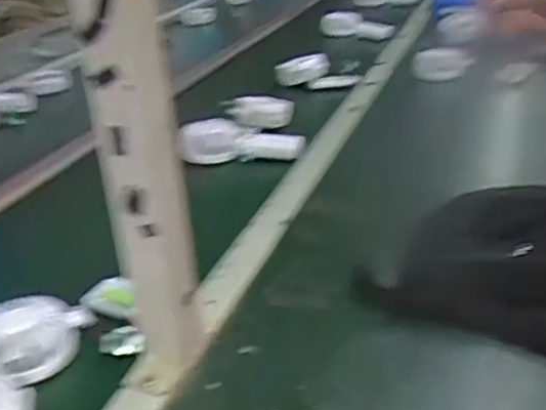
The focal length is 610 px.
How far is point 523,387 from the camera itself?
49.2 cm

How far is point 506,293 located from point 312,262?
19.8 centimetres

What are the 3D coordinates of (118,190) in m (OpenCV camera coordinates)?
(-0.117, -0.011, 0.460)

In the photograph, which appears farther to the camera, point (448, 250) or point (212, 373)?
point (448, 250)

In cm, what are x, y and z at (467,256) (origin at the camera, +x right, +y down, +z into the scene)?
(18.6, 4.9, 59.2)

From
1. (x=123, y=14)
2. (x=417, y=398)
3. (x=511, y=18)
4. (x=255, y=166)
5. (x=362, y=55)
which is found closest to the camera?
(x=123, y=14)

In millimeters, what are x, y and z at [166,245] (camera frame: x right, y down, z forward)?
(-83, 31, 472)

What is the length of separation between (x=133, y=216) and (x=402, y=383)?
0.255 metres

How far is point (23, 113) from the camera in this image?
111.5 centimetres

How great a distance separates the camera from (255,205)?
3.168 feet

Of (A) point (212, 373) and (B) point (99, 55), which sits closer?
(B) point (99, 55)

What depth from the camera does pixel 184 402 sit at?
1.647ft

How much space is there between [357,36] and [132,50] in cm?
127.6

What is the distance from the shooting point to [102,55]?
0.409m

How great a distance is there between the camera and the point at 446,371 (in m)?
0.516

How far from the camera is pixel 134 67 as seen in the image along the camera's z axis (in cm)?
41.6

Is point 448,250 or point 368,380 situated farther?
point 448,250

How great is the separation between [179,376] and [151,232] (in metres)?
0.136

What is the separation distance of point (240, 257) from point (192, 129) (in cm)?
33.3

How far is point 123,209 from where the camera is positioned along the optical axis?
0.469 meters

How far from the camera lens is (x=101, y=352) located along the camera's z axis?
1.841 feet

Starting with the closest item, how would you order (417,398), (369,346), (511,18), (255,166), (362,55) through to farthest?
(417,398)
(369,346)
(255,166)
(511,18)
(362,55)

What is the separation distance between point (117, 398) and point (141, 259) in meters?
0.121
